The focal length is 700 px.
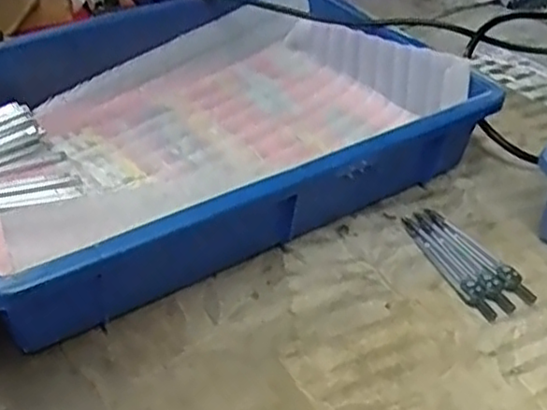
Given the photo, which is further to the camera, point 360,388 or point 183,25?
point 183,25

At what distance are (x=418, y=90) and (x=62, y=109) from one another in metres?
0.31

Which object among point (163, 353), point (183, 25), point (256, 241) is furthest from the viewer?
point (183, 25)

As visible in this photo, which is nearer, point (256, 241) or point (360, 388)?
point (360, 388)

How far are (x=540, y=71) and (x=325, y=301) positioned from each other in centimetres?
39.5

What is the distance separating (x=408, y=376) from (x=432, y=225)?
14.3 cm

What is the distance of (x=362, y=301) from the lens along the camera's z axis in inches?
19.24

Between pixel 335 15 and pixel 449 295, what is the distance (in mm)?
345

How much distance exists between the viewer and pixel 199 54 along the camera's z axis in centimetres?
66.5

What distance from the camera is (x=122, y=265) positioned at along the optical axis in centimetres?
40.4

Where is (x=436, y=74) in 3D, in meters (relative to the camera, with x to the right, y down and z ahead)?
(0.131, -0.105, 0.578)

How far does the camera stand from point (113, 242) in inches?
15.81

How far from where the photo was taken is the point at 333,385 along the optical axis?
1.411 ft

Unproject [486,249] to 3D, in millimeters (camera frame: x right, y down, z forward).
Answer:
(159, 34, 531)

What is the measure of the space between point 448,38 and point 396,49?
0.20 m

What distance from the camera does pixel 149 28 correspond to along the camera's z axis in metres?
0.62

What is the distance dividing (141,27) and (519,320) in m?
0.39

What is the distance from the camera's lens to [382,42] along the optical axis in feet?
2.05

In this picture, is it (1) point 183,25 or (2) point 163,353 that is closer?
(2) point 163,353

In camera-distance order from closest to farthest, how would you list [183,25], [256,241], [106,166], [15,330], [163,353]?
1. [15,330]
2. [163,353]
3. [256,241]
4. [106,166]
5. [183,25]

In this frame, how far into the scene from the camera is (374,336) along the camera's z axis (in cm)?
46.3

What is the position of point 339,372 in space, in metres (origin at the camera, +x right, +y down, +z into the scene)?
(0.042, 0.106, 0.438)

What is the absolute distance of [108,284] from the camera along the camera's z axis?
0.41 meters
